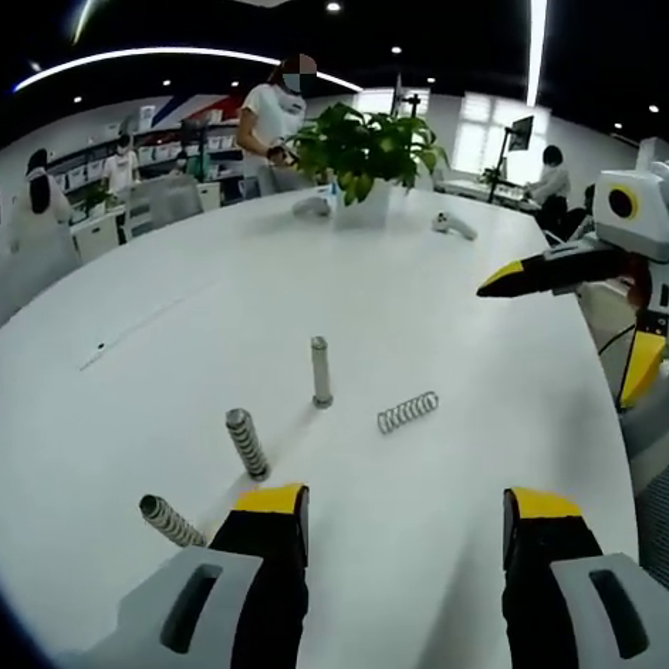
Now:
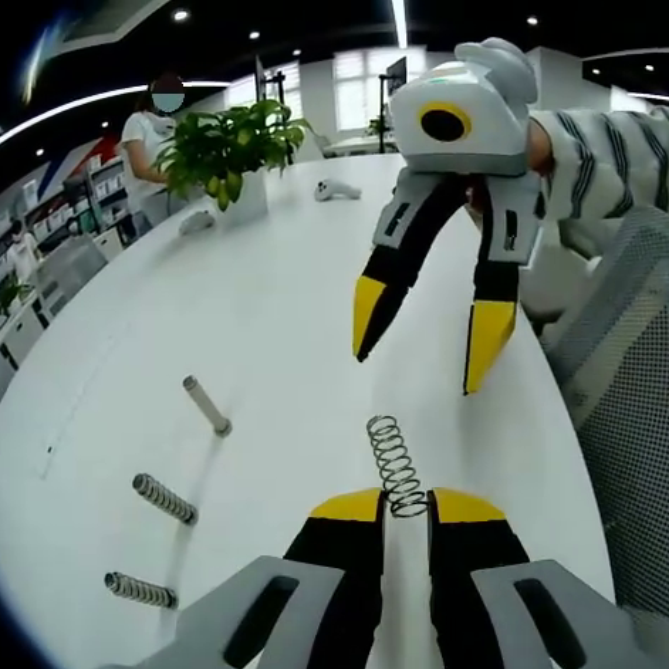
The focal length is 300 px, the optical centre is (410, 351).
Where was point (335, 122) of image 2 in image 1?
[451, 160]
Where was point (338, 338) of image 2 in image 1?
[453, 360]
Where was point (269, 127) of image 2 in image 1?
[412, 144]
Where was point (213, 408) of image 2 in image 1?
[326, 378]
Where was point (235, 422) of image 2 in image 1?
[335, 399]
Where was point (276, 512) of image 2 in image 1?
[364, 495]
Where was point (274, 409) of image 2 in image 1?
[383, 401]
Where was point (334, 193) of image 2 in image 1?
[450, 228]
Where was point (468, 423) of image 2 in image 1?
[556, 467]
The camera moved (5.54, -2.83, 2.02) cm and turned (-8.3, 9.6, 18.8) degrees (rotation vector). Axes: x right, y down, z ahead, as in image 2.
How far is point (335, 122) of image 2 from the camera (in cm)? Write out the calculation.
In image 1: (451, 160)
Lens distortion: too large to triangulate
Depth by eye ≈ 394.8 cm
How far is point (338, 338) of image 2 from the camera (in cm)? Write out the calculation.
In image 1: (453, 360)
Lens distortion: small
Without the rotation = (453, 360) rotated by (8.3, -9.6, -18.8) degrees = (397, 311)
Shift in x = 397 - 338 = 59 px
Pixels from centre = 397 - 410 = -13 px
Depth = (focal length · move right - pixels from centre · move ahead) / shift = (300 · 5.54 - (-13) · 2.02) / 59 = (1662 - (-26.26)) / 59 = 1688.26 / 59 = 28.6 cm
